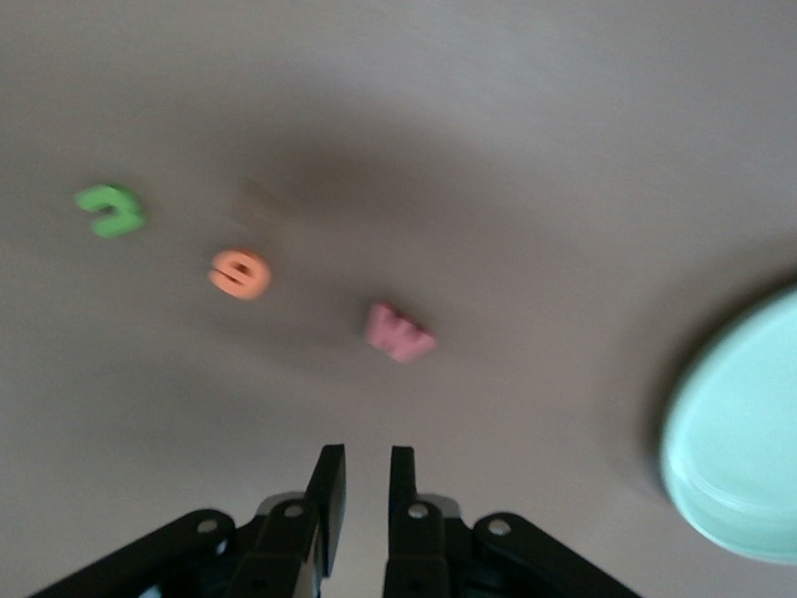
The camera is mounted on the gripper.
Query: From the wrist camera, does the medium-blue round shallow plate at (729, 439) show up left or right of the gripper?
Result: The medium-blue round shallow plate at (729, 439)? right.
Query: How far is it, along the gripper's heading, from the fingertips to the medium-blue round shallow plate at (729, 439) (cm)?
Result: About 12.1 centimetres along the axis.
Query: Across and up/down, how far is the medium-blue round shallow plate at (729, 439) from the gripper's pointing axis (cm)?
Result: Move 21.1 centimetres right and 3.9 centimetres down.
